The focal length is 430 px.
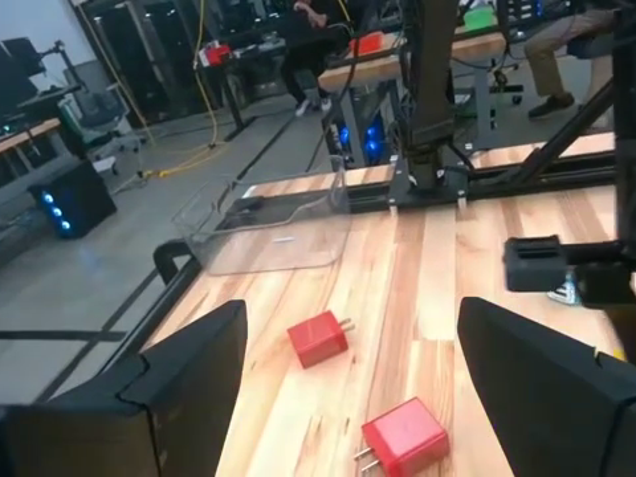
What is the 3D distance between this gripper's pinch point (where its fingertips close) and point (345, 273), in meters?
0.495

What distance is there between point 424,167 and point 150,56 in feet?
17.574

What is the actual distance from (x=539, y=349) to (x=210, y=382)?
0.059m

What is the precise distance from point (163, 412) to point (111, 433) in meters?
0.013

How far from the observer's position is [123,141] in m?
5.268

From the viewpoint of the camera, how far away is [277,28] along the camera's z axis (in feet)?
15.055

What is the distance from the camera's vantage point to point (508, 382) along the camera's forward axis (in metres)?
0.083

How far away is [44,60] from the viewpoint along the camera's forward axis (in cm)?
463.6

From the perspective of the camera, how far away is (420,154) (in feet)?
2.170

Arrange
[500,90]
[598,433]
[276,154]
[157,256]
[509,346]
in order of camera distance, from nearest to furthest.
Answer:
[598,433] < [509,346] < [157,256] < [500,90] < [276,154]

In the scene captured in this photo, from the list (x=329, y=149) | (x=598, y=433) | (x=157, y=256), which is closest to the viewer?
(x=598, y=433)

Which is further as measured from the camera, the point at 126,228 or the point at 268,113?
the point at 268,113

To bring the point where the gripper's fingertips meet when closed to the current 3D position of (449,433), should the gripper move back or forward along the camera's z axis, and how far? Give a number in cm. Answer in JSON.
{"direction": "forward", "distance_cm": 25.1}

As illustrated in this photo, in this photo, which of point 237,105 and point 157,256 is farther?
point 237,105

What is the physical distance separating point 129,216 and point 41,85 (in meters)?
2.045

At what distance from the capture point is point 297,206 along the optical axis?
2.714ft

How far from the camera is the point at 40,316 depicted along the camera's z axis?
272.6 cm

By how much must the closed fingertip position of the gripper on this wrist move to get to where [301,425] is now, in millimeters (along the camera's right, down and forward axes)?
(-26, 160, 299)

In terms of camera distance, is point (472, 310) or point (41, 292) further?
point (41, 292)

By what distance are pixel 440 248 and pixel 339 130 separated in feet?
7.456

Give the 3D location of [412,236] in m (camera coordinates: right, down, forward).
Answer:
(0.140, -0.003, 0.636)

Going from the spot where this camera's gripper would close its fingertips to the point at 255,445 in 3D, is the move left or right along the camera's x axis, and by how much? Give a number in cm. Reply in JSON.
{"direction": "left", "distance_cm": 7.0}

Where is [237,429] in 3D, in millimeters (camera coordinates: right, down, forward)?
(-80, 191, 424)

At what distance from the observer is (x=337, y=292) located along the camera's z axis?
1.874ft

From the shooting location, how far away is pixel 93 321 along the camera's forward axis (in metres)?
2.502

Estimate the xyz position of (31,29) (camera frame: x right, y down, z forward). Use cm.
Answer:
(-302.9, -220.5, 451.4)

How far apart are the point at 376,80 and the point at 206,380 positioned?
2.032m
